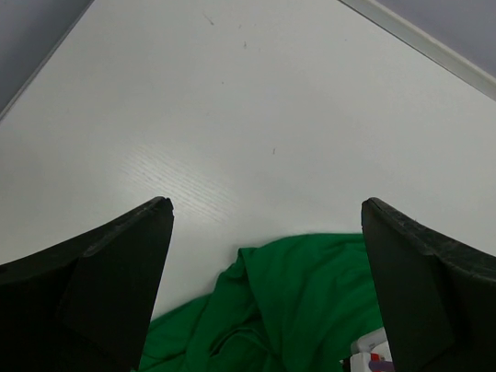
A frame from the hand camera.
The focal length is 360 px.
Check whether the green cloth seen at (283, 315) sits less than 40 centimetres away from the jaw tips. Yes.
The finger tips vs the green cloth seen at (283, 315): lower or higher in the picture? Higher.
